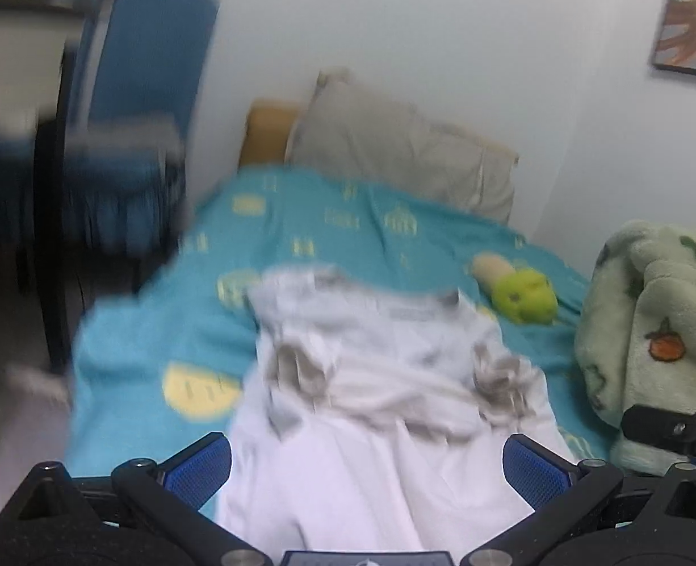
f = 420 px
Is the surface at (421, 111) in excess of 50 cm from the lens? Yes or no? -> yes
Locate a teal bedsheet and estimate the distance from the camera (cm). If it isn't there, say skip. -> (137, 349), 38.6 cm
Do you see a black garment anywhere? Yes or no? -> no
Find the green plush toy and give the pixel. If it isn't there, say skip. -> (526, 295)
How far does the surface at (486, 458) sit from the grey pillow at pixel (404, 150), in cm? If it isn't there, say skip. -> 98.5 cm
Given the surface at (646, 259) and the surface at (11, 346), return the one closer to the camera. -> the surface at (646, 259)
